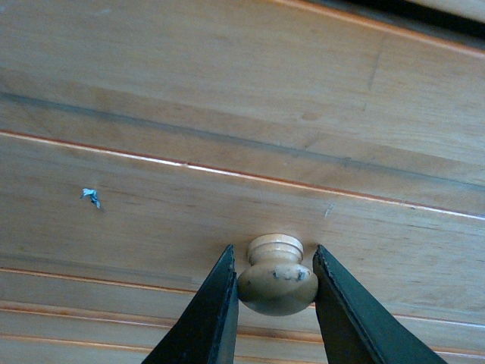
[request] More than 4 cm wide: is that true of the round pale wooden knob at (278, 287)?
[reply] nope
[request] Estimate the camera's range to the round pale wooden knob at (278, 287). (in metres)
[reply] 0.083 m
